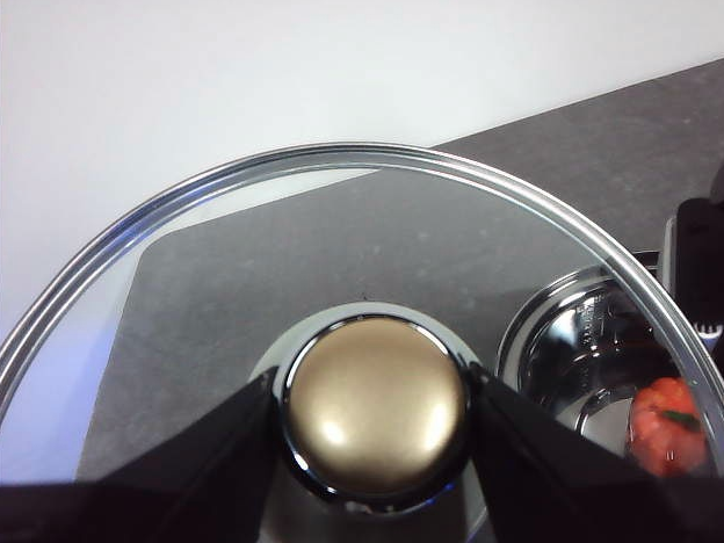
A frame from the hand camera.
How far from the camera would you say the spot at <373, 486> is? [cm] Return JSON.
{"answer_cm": 9.9}
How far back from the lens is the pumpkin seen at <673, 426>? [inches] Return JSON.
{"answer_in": 13.0}
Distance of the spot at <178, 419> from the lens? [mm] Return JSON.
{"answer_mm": 601}
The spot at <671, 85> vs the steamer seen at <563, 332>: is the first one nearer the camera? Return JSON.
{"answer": false}
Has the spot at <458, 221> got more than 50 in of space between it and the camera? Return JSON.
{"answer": false}
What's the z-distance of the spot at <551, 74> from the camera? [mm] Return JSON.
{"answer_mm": 773}
